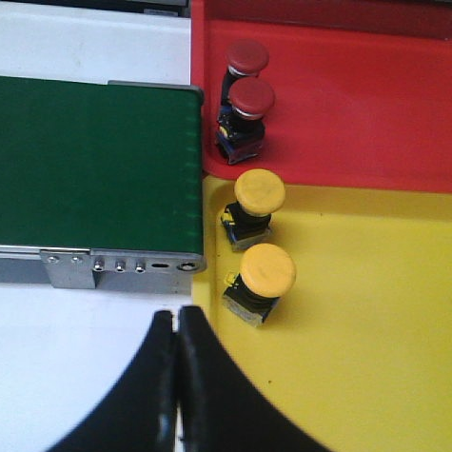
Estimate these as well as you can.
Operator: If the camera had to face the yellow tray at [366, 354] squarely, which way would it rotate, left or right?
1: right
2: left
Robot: 1
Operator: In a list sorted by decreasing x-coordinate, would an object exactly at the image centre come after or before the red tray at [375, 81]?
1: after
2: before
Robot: 1
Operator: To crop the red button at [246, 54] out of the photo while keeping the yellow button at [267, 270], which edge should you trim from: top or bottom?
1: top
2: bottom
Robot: 1
